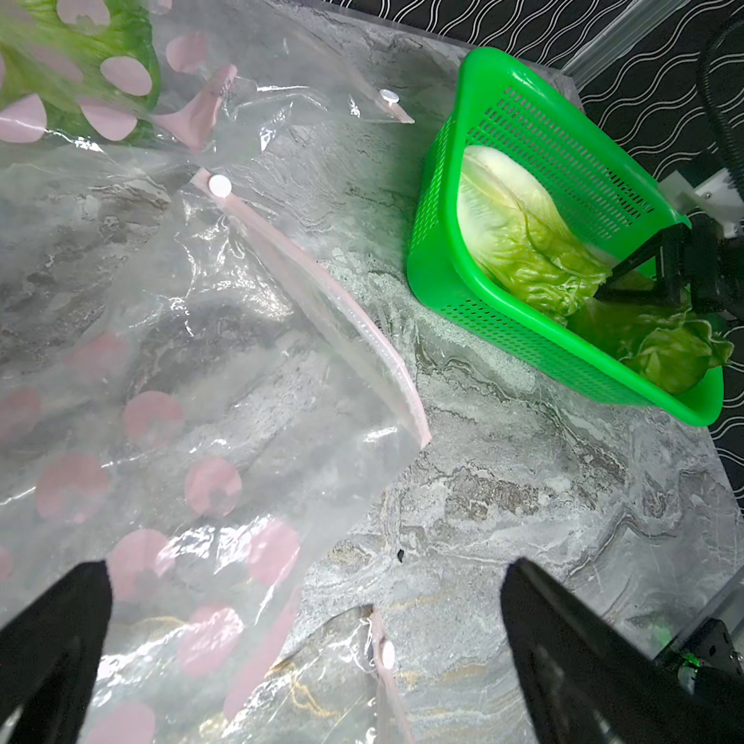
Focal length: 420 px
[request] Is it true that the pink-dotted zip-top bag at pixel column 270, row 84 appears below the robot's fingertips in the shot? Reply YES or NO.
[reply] NO
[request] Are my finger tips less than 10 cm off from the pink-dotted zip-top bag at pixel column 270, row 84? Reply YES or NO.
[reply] NO
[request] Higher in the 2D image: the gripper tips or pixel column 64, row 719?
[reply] the gripper tips
